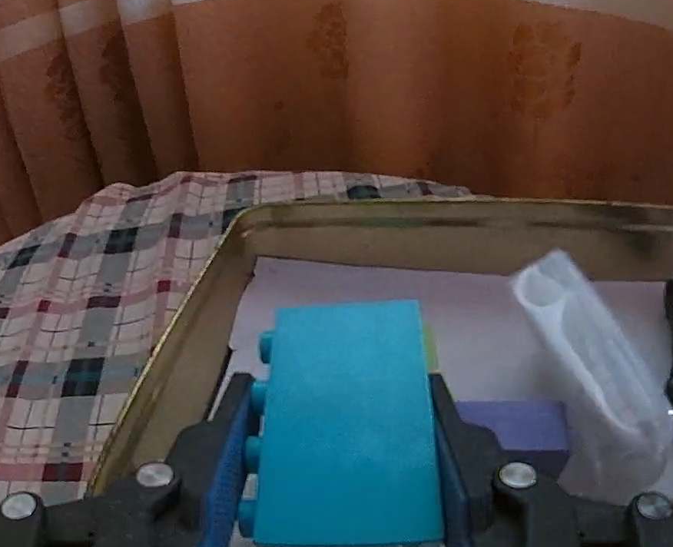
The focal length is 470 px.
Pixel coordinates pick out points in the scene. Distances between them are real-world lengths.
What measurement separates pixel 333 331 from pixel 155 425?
73 millimetres

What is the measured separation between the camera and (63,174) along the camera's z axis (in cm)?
47.7

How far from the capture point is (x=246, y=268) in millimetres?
217

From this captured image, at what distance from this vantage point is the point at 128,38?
1.259 feet

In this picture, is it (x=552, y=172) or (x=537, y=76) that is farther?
(x=552, y=172)

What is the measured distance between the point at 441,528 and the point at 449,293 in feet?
0.455

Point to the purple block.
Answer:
(527, 426)

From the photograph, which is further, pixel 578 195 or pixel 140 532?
pixel 578 195

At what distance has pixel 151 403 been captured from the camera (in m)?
0.140

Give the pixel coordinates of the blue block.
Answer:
(349, 434)

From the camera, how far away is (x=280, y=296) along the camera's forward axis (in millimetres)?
216

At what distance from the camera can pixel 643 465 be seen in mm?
117

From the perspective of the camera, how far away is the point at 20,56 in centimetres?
38.1

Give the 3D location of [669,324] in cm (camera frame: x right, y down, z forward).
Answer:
(14.7, 2.3, 16.9)

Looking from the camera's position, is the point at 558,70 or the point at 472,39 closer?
the point at 558,70

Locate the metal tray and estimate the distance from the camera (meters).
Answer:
(426, 213), 0.202 meters

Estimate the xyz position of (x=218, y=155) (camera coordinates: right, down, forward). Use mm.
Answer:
(-112, -112, 426)

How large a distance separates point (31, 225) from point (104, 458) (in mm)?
601

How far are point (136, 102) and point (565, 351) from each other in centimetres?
48.3

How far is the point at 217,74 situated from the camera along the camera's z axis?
1.243 feet
